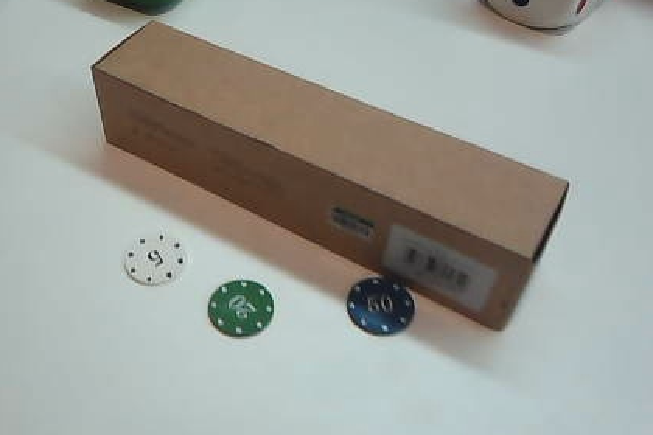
What width must the gripper clear to close on the blue chip?

38mm

How far apart, point to point, are the rectangular box near [330, 167] and the blue chip near [380, 306]?

88mm

If I'm looking through this camera, how far away is the rectangular box?

397mm

